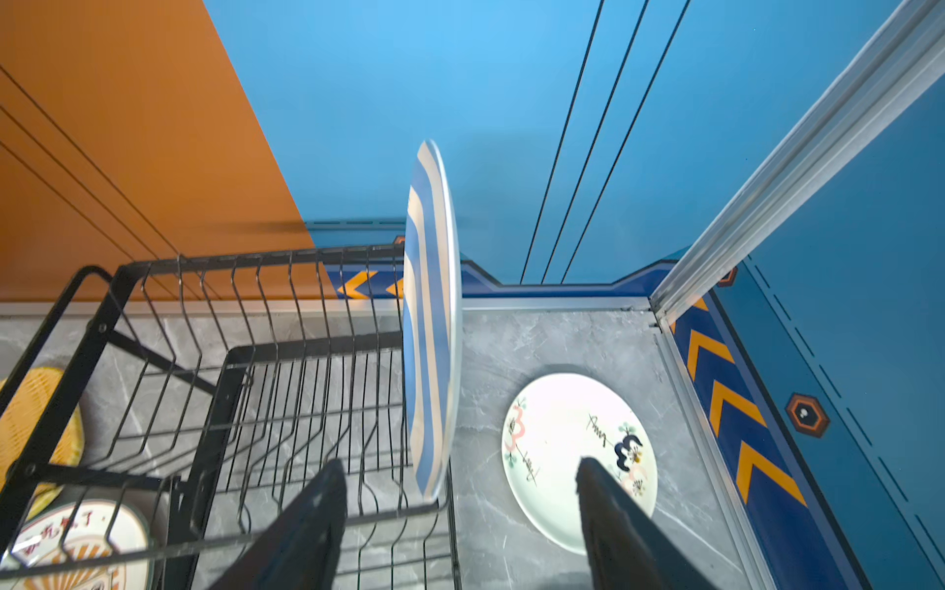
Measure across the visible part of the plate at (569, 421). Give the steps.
Actual size ≈ 19.7 cm
Edges: (513, 493), (639, 421)
Size in pixels = √((639 − 513)² + (493 − 421)²) = 145 px
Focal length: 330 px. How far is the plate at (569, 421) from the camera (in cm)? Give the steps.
Distance = focal length × actual size / size in pixels = 330 × 19.7 / 145 = 44.8 cm
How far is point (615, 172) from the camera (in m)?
0.405
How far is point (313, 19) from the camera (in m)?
0.275
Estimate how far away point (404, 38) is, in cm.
28.8
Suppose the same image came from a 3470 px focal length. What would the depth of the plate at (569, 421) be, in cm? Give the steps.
Distance = focal length × actual size / size in pixels = 3470 × 19.7 / 145 = 471.4 cm
